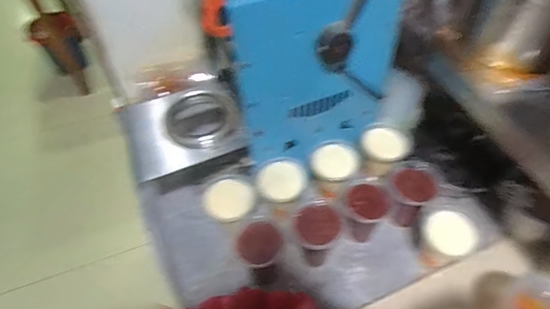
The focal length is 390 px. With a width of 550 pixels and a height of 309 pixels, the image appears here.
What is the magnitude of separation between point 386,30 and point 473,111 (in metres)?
0.179

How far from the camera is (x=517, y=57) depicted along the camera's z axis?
555 millimetres

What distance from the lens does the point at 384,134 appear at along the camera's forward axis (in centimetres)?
69.6

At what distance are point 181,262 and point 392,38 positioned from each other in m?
0.542

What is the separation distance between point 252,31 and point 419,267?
0.487 m

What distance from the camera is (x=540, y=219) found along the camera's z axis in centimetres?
63.4

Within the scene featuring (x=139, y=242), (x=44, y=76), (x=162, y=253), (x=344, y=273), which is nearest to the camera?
(x=344, y=273)

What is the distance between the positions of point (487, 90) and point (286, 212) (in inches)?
14.53

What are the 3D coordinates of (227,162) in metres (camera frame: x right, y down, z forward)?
(-0.088, 0.015, 0.739)

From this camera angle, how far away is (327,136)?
0.703m

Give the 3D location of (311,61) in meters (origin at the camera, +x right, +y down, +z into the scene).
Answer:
(0.055, -0.137, 0.574)

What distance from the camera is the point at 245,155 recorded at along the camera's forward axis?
2.406 feet

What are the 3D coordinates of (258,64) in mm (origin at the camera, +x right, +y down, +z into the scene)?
(-21, -120, 529)

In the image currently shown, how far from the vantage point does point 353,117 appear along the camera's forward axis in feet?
2.271

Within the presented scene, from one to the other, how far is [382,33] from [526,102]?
0.752 ft

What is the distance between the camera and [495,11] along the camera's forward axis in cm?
54.5

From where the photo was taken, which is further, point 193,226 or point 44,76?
point 44,76

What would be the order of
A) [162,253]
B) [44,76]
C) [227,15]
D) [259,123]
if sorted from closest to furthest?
[227,15]
[259,123]
[162,253]
[44,76]

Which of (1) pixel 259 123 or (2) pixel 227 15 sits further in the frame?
(1) pixel 259 123

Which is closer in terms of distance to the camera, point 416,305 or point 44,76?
point 416,305

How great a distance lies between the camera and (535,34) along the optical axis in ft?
1.758

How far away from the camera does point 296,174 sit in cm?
64.1

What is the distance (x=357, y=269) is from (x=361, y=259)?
0.81 inches
